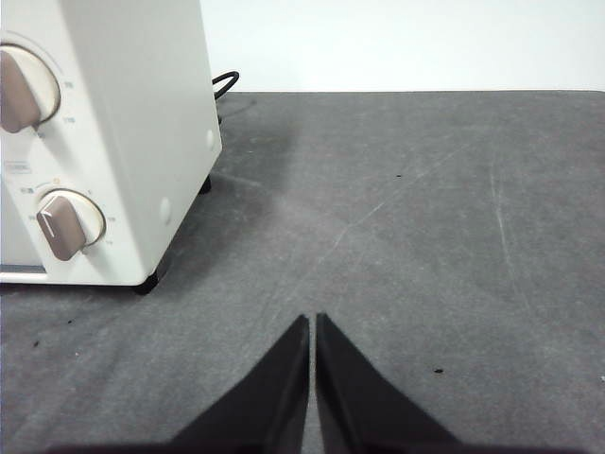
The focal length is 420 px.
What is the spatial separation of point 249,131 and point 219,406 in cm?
50.4

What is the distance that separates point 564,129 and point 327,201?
1.127 feet

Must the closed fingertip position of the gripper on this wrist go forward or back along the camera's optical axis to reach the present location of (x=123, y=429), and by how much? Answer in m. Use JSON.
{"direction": "forward", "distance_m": 0.096}

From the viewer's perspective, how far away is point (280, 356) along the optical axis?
0.094 metres

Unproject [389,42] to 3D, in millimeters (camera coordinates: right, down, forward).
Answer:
(118, -271, 631)

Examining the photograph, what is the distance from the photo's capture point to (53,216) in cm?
22.4

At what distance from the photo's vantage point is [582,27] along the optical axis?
23.91 inches

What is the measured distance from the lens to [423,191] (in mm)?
413

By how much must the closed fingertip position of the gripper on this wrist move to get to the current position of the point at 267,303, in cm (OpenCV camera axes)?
(-3.0, 2.4, 17.0)

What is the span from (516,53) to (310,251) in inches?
19.80

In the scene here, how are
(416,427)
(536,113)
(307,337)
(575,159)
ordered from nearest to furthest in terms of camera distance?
(416,427) < (307,337) < (575,159) < (536,113)

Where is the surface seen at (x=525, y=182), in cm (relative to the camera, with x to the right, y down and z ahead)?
(21.3, -4.3, 42.5)

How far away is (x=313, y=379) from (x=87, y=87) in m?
0.190

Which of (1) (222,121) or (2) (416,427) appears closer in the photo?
(2) (416,427)

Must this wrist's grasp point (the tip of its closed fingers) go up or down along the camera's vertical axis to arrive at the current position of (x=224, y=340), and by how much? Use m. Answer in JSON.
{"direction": "down", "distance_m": 0.042}

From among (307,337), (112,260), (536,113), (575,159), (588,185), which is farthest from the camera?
(536,113)

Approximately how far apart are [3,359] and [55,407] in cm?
5.8

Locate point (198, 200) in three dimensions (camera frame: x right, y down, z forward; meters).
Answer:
(-0.108, -0.025, 0.411)

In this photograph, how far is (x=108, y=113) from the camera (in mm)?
217

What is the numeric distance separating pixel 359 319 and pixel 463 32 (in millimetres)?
516

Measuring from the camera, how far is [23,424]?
0.728ft

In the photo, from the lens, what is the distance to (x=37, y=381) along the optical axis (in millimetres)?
244

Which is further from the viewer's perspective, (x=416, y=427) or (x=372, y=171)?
(x=372, y=171)

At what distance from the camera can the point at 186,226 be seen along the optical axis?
0.373 meters

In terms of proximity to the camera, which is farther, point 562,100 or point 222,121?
point 562,100

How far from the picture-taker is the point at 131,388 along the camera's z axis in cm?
24.0

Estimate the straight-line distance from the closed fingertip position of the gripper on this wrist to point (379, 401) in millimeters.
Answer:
48
